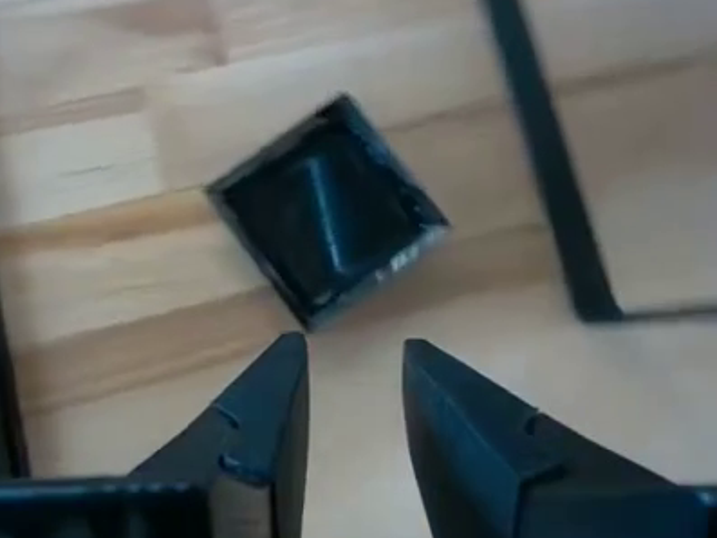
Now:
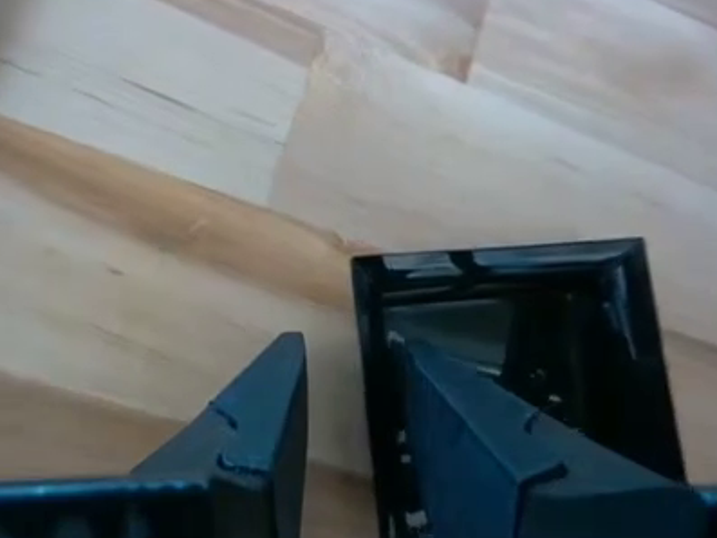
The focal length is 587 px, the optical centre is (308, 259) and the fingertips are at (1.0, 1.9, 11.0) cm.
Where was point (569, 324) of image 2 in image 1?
[347, 149]
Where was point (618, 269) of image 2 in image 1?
[344, 114]
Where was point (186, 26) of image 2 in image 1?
[77, 130]
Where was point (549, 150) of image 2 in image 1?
[288, 69]
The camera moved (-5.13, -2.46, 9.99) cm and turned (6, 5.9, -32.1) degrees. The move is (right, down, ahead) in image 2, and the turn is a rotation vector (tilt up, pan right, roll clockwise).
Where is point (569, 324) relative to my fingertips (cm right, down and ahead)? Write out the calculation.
Match in image 1: (347, 149)
Lens distortion: small
Without the rotation = (347, 149) rotated by (-6, -5.9, 32.1) degrees = (324, 229)
Disparity in x = 324 - 569 = -245 px
Pixels from centre = 324 - 308 = 16 px
Depth = (focal length * move right - pixels from centre * move ahead) / disparity = (587 * (-5.13) - 16 * 9.99) / (-245) = (-3011.31 - 159.84) / (-245) = -3171.15 / (-245) = 12.9 cm
Right of the camera = (x - centre x) * depth / focal length = (569 - 308) * 12.9 / 587 = 5.7 cm
Down from the camera = (y - centre y) * depth / focal length = (324 - 259) * 12.9 / 587 = 1.4 cm
Offset = (right, down, depth) - fingertips = (5.7, 1.4, 12.9) - (1.0, 1.9, 11.0) = (4.7, -0.5, 1.9) cm
Would the fingertips close on that exact spot? no
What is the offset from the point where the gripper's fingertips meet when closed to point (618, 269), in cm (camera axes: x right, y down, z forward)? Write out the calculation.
Match in image 1: (344, 114)
Lens distortion: small
Without the rotation = (344, 114) rotated by (-6, -5.9, 32.1) degrees = (340, 199)
Disparity in x = 340 - 618 = -278 px
Pixels from centre = 340 - 308 = 32 px
Depth = (focal length * move right - pixels from centre * move ahead) / disparity = (587 * (-5.13) - 32 * 9.99) / (-278) = (-3011.31 - 319.68) / (-278) = -3330.99 / (-278) = 12.0 cm
Right of the camera = (x - centre x) * depth / focal length = (618 - 308) * 12.0 / 587 = 6.3 cm
Down from the camera = (y - centre y) * depth / focal length = (269 - 259) * 12.0 / 587 = 0.2 cm
Offset = (right, down, depth) - fingertips = (6.3, 0.2, 12.0) - (1.0, 1.9, 11.0) = (5.3, -1.7, 1.0) cm
Would the fingertips close on that exact spot? no
